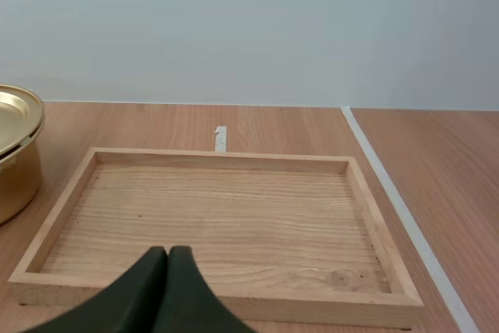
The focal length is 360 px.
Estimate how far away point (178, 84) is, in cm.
46.8
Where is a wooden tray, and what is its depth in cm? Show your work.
Pixel: (286, 234)
Opposite edges: (43, 224), (394, 243)
Size in pixels = sqrt((394 - 43)^2 + (243 - 224)^2) = 352 px
Actual size: about 26.0 cm
Distance = focal length * actual size / size in pixels = 360 * 26.0 / 352 = 26.6 cm
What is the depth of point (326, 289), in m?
0.24
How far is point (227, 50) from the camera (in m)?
0.44
